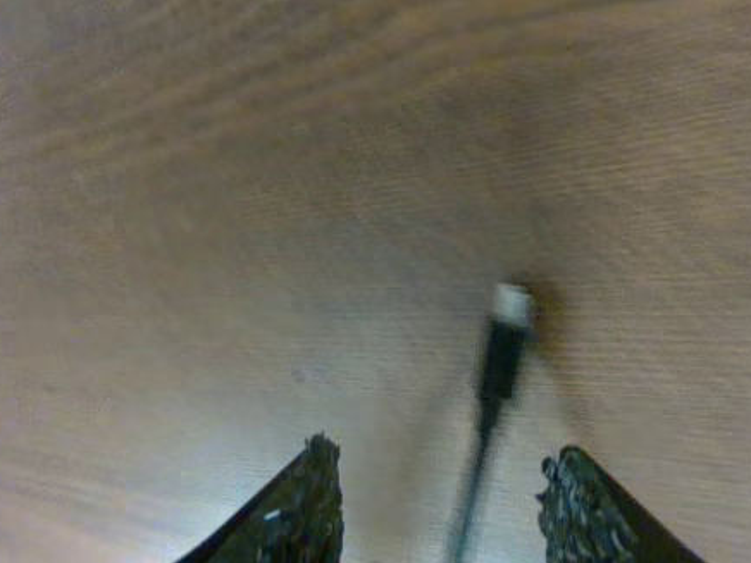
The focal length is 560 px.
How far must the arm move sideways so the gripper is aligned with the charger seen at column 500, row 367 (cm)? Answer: 1.1 centimetres to the right to line up with the charger seen at column 500, row 367.
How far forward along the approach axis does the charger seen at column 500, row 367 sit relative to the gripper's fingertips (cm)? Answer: 3.3 centimetres from the fingertips.
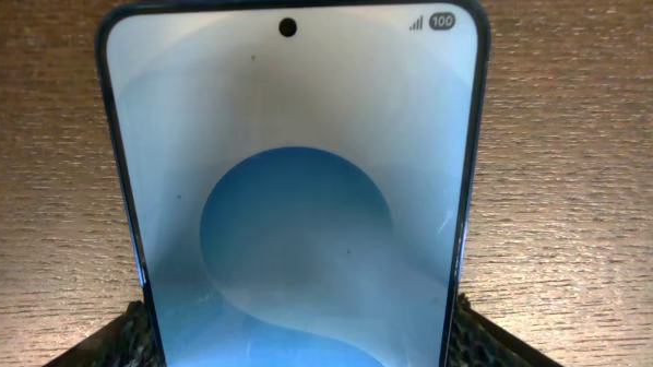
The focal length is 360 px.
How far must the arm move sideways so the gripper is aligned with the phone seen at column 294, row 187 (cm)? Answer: 0.1 centimetres to the left to line up with the phone seen at column 294, row 187.
